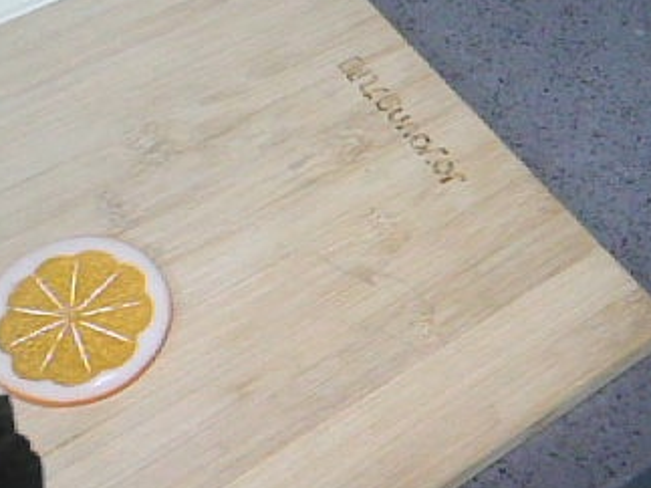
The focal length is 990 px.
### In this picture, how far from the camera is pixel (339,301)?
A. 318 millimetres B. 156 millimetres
A

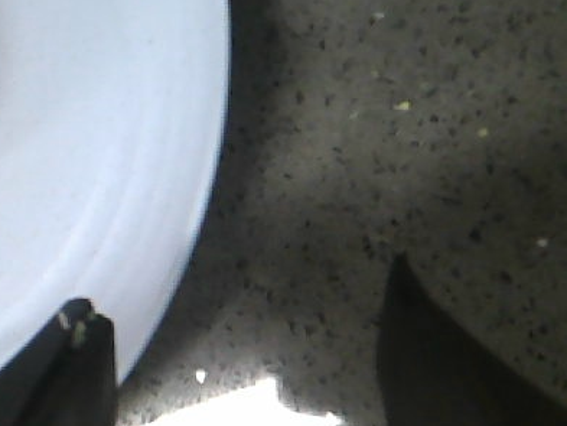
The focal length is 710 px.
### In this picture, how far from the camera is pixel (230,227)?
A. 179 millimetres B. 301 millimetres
A

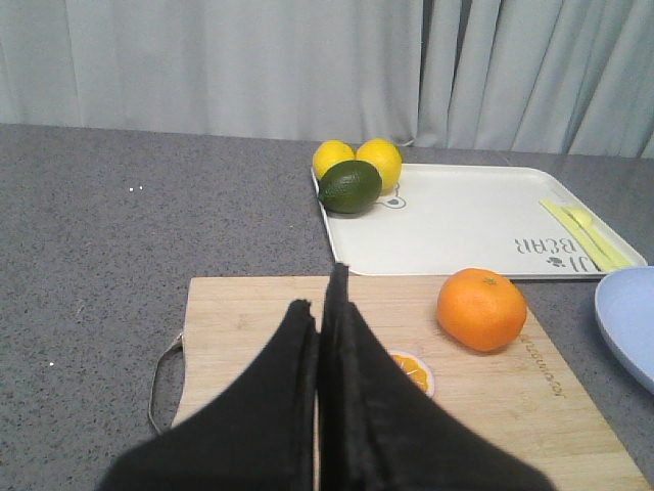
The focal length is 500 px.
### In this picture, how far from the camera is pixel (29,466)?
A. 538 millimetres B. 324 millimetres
B

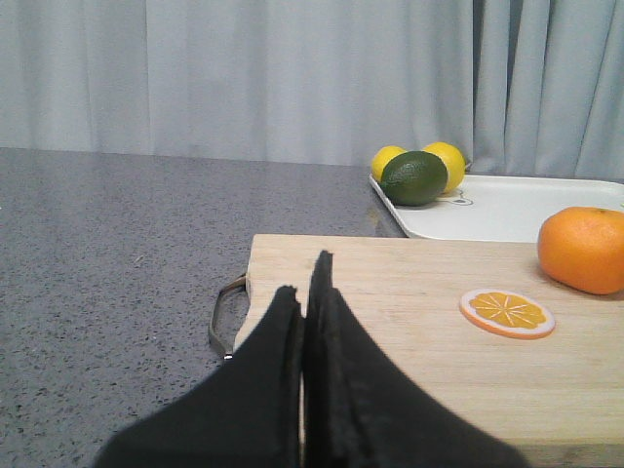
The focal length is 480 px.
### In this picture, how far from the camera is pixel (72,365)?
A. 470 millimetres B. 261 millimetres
B

